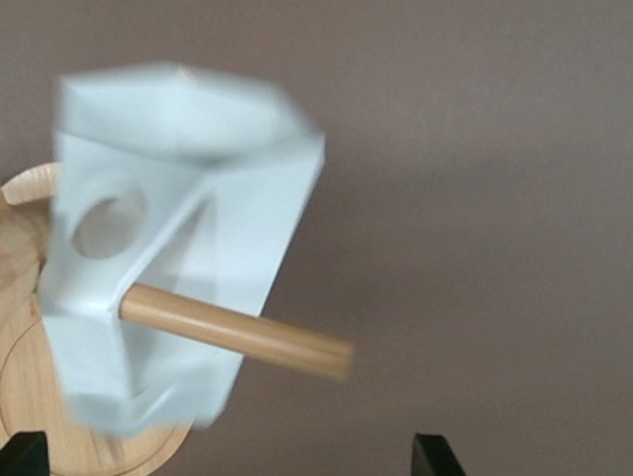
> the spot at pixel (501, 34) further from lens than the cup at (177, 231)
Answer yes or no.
yes
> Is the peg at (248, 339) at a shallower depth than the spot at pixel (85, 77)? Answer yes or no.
yes
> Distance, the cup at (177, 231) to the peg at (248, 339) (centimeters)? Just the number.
3.2
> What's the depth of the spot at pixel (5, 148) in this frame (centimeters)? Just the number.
37.3
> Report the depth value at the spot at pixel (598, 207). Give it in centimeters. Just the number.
50.7
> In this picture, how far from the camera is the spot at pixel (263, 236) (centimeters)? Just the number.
15.9
